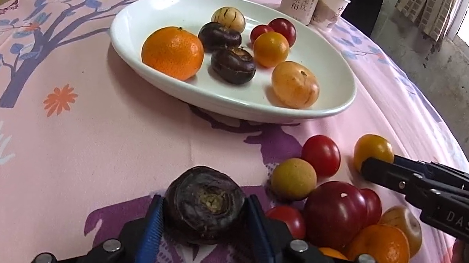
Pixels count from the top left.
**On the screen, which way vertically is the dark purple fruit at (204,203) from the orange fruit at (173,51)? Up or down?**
Down.

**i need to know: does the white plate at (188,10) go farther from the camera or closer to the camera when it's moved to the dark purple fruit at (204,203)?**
Closer.

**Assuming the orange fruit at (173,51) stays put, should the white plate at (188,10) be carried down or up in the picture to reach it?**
Down.

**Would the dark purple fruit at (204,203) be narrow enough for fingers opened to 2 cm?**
No.

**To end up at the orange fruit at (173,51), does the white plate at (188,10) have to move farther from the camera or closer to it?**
Closer.

